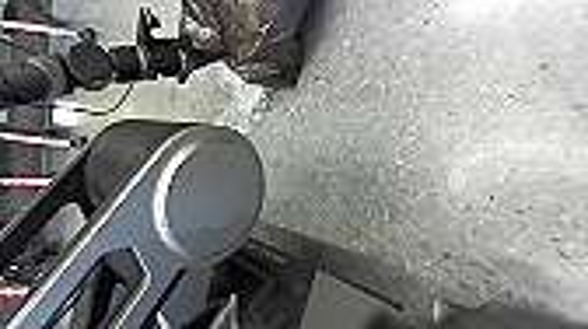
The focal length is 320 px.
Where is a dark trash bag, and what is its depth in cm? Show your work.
Position in the image: (246, 29)
Edge pixels: (190, 43), (299, 43)
Size in pixels = 299 - 190 = 109 px
Actual size: about 19.0 cm
Depth = focal length * actual size / size in pixels = 320 * 19.0 / 109 = 55.8 cm
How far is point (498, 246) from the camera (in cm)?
37.6
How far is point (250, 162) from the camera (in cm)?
30.2
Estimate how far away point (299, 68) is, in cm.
59.4
